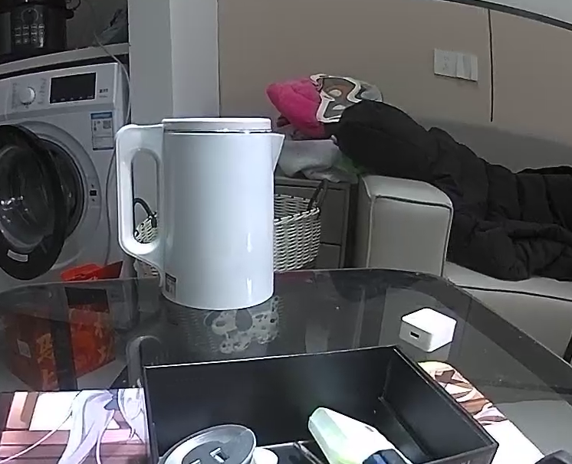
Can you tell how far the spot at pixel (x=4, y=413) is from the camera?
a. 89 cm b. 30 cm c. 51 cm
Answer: b. 30 cm
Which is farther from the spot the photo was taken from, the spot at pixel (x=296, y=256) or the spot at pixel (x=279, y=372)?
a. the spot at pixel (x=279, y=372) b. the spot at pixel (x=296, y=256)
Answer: b. the spot at pixel (x=296, y=256)
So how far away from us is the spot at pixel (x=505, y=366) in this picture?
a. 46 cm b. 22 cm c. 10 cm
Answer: a. 46 cm
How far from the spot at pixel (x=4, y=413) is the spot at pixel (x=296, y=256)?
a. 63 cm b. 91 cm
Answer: b. 91 cm
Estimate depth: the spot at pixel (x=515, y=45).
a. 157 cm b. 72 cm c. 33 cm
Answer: a. 157 cm
